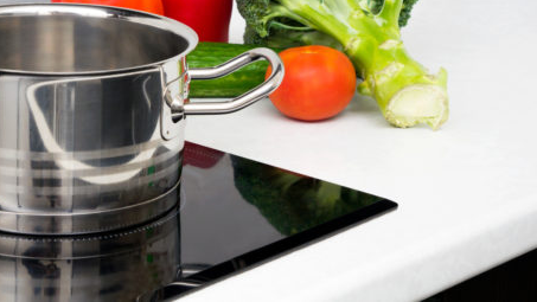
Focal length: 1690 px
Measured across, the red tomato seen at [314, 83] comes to 0.07 metres.
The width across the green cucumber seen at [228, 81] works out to 0.04 metres.
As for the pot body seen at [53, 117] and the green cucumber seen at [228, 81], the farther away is the green cucumber.
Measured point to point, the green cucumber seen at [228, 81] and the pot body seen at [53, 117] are 0.29 metres apart.
